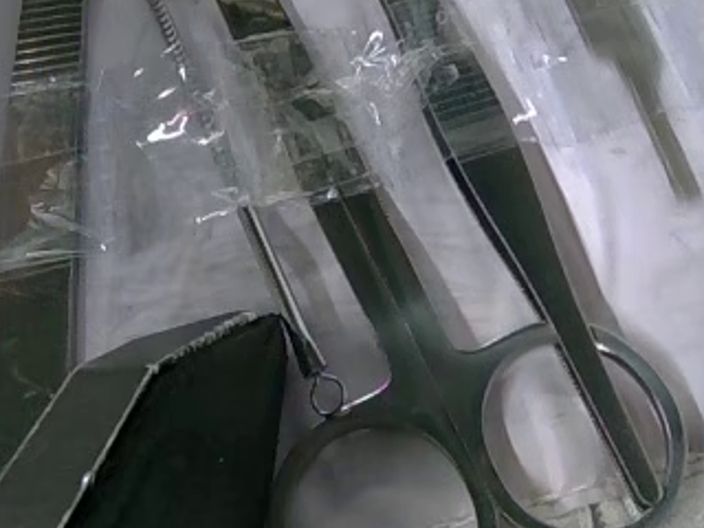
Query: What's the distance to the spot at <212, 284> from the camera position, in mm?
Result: 119 mm
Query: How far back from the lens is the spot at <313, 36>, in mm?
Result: 141 mm
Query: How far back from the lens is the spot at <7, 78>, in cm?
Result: 14.6 cm
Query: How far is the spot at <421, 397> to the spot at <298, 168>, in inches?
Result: 1.6 in
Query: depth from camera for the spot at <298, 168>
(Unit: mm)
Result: 127 mm
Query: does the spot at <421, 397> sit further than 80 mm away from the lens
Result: yes
